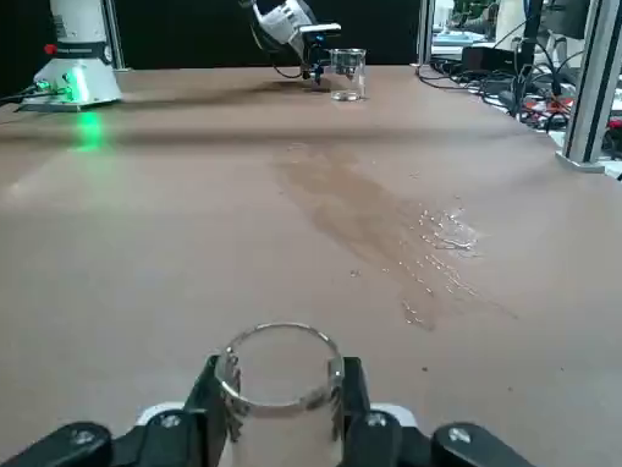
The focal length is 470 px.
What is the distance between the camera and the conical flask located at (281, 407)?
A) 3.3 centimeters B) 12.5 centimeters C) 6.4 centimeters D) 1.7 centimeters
B
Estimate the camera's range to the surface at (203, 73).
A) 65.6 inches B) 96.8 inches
A
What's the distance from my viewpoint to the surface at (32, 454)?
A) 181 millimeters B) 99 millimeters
B
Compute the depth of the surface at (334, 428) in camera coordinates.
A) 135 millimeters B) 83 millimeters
A
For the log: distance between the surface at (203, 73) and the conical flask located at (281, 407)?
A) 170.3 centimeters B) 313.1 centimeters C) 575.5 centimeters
A
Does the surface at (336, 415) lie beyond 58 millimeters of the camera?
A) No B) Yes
B
